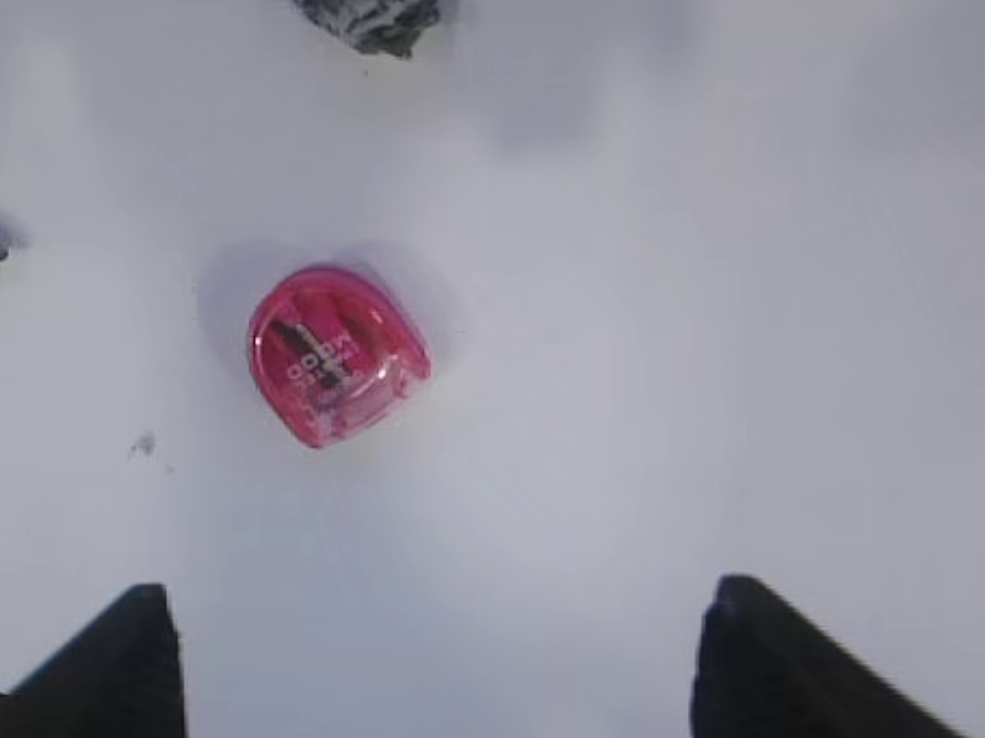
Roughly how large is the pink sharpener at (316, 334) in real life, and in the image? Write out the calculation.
Real span ~ 3.9 cm
Edges: (279, 287), (381, 416)
Apparent span = sqrt((381 - 279)**2 + (416 - 287)**2) = 164 px
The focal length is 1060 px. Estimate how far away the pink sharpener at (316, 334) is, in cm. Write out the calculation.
Depth = focal length * real span / apparent span = 1060 * 3.9 / 164 = 25.2 cm
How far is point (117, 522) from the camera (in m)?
0.28
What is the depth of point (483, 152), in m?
0.25
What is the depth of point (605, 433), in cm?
26.8
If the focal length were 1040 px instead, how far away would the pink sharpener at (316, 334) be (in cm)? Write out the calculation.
Depth = focal length * real span / apparent span = 1040 * 3.9 / 164 = 24.7 cm
